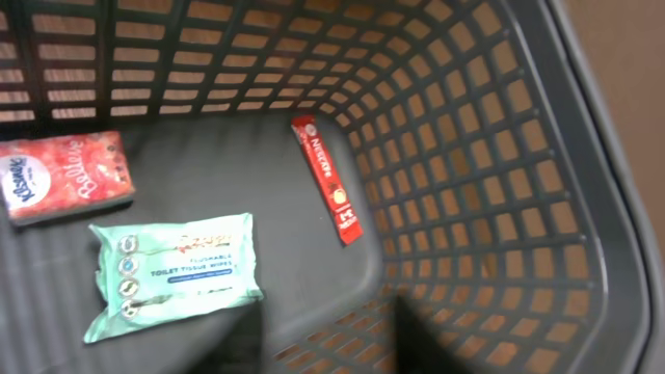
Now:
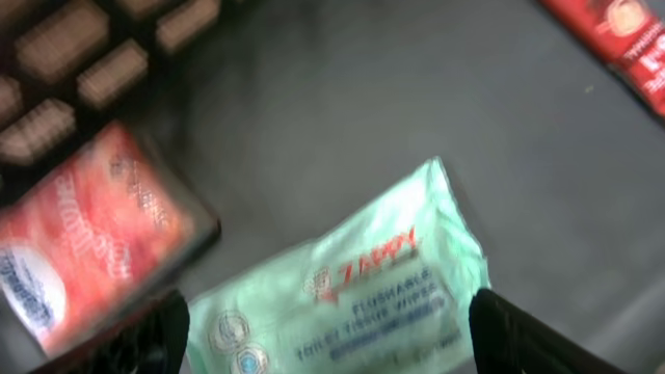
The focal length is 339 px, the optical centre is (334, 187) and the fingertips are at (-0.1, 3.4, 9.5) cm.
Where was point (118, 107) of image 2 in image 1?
[114, 123]
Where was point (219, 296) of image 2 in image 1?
[131, 227]
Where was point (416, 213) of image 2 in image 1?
[233, 231]
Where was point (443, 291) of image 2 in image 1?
[234, 266]
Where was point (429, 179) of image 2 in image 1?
[246, 219]
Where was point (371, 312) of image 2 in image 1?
[198, 264]
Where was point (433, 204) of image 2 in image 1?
[243, 231]
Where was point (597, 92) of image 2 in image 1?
[323, 221]
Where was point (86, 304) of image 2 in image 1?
[54, 201]
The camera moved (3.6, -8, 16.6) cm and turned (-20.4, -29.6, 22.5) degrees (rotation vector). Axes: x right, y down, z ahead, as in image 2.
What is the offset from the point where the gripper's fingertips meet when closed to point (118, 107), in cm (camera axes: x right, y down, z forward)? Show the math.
Match in image 1: (114, 123)
Lens distortion: small
With the camera's turn undone = (114, 123) rotated by (20.4, 29.6, -22.5) degrees = (274, 63)
Disparity in x = 274 − 118 = 156 px
Pixels from centre = 274 − 334 = -60 px
Depth = (focal length × move right − pixels from centre × move ahead) ÷ disparity = (339 × 3.6 − (-60) × 16.6) ÷ 156 = (1220.4 − (-996)) ÷ 156 = 2216.4 ÷ 156 = 14.2 cm
Right of the camera = (x − centre x) × depth ÷ focal length = (118 − 334) × 14.2 ÷ 339 = -9.0 cm
Down from the camera = (y − centre y) × depth ÷ focal length = (107 − 187) × 14.2 ÷ 339 = -3.4 cm
Offset = (right, down, depth) − fingertips = (-9.0, -3.4, 14.2) − (-0.1, 3.4, 9.5) = (-8.9, -6.8, 4.7) cm
Would closing now pinch that exact spot? no
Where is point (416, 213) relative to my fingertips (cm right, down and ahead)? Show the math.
Match in image 1: (233, 231)
Lens distortion: small
With the camera's turn undone = (233, 231) rotated by (20.4, 29.6, -22.5) degrees = (410, 110)
Disparity in y = 110 − 213 = -103 px
Pixels from centre = 110 − 187 = -77 px
Depth = (focal length × move down − pixels from centre × move ahead) ÷ disparity = (339 × (-8) − (-77) × 16.6) ÷ (-103) = (-2712 − (-1278.2)) ÷ (-103) = -1433.8 ÷ (-103) = 13.9 cm
Right of the camera = (x − centre x) × depth ÷ focal length = (416 − 334) × 13.9 ÷ 339 = 3.4 cm
Down from the camera = (y − centre y) × depth ÷ focal length = (213 − 187) × 13.9 ÷ 339 = 1.1 cm
Offset = (right, down, depth) − fingertips = (3.4, 1.1, 13.9) − (-0.1, 3.4, 9.5) = (3.5, -2.3, 4.4) cm
Would closing now pinch that exact spot? no
